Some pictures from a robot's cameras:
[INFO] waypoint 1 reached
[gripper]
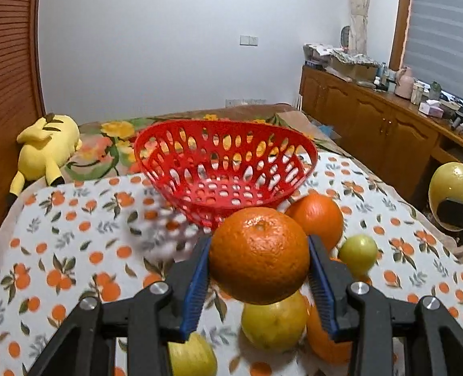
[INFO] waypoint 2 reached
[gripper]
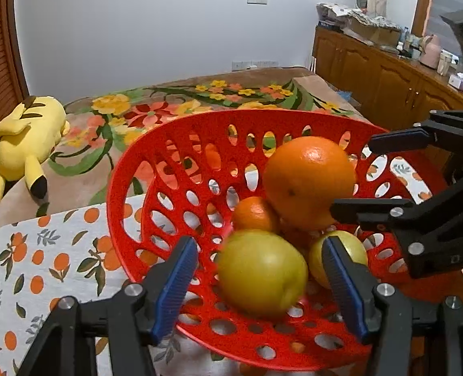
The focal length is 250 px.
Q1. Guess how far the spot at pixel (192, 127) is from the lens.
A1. 22.3 centimeters

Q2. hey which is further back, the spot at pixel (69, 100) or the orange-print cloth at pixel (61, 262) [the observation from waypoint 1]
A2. the spot at pixel (69, 100)

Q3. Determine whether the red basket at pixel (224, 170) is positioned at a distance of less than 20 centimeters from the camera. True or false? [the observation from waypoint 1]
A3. false

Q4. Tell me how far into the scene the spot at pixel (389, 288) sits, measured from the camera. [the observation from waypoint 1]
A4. 25.5 centimeters

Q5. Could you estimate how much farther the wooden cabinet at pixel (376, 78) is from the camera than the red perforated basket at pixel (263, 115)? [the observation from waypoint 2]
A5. 111.6 centimeters

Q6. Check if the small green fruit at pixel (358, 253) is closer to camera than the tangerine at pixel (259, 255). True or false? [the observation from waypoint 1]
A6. false

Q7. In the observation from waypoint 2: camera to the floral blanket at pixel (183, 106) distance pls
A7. 103.2 centimeters

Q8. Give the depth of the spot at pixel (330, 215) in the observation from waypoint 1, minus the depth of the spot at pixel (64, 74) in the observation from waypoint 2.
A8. -123.7 centimeters

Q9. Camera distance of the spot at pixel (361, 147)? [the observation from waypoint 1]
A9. 166.0 centimeters

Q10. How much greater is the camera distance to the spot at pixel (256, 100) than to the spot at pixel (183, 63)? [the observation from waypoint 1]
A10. 40.2 centimeters

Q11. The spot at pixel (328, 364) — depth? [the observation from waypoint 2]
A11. 8.2 centimeters

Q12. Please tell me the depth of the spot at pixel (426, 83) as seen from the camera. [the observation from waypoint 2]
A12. 99.2 centimeters

